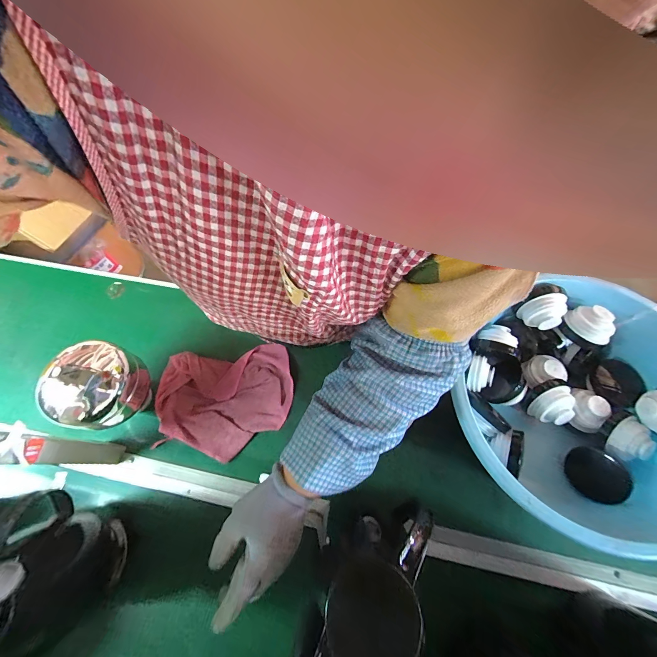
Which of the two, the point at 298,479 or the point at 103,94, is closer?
the point at 103,94

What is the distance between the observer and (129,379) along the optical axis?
1.481 feet

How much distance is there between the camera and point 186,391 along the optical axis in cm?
54.6

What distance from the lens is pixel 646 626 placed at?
14.47 inches

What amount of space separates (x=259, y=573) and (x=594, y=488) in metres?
0.487

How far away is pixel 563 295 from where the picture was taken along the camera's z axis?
0.476 meters

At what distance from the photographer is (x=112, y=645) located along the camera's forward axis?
1.387ft

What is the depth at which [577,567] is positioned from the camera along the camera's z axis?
18.34 inches

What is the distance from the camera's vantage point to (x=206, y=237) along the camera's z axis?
229 millimetres

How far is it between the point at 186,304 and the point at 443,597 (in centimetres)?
68.4

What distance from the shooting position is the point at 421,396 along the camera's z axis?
323 mm

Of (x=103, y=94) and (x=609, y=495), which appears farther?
(x=609, y=495)

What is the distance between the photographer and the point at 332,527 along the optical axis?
392 millimetres

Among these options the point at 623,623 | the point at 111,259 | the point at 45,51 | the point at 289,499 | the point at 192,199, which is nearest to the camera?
the point at 45,51

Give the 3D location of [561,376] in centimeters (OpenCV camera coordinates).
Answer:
(38.7, 7.9, 50.5)

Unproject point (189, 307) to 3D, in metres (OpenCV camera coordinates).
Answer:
(-0.299, -0.046, 0.655)

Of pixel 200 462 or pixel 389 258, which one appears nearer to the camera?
pixel 389 258

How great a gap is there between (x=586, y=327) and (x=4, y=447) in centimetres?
76.4

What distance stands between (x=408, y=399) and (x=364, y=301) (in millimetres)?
120

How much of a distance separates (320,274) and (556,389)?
453mm

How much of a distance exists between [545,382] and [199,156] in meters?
0.554

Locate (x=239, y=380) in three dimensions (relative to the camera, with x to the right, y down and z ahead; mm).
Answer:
(-162, 96, 557)

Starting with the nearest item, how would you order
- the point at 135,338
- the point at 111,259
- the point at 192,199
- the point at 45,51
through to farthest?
the point at 45,51 → the point at 192,199 → the point at 135,338 → the point at 111,259
